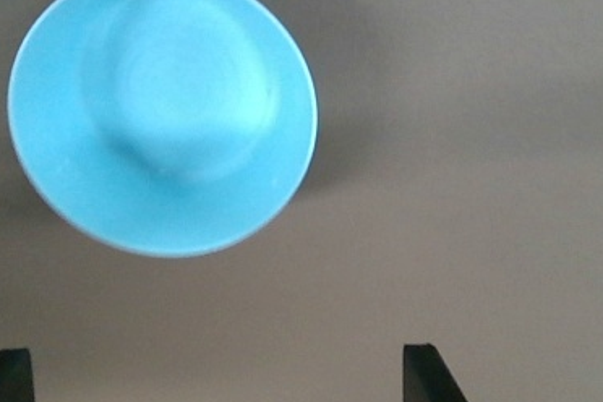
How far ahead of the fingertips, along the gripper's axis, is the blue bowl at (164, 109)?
Still 5.3 inches.
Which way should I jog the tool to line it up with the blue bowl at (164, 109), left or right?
Pretty sure it's left.
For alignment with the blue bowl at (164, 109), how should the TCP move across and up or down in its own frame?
Go 1.3 inches to the left and 2.1 inches up.
